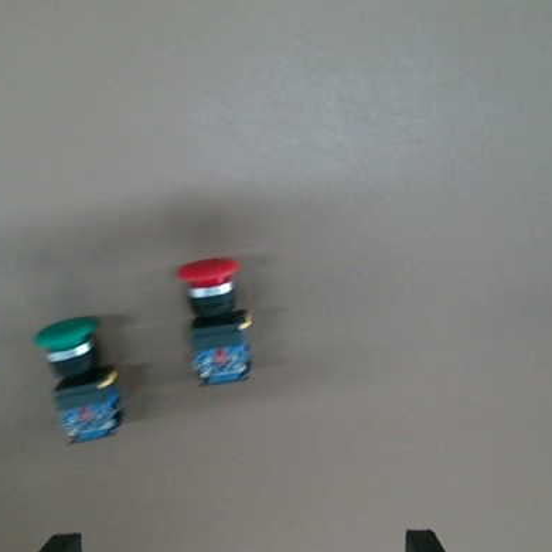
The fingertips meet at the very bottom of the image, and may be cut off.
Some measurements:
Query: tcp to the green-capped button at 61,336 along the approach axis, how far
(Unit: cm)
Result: Approx. 19.5 cm
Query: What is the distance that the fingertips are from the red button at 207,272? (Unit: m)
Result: Approx. 0.212 m
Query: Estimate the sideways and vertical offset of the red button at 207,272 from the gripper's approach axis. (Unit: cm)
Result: Left 3.4 cm / up 8.2 cm
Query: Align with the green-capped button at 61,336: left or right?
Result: Left
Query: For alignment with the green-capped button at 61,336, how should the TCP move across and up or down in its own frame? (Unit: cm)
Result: Left 12.8 cm / up 4.1 cm
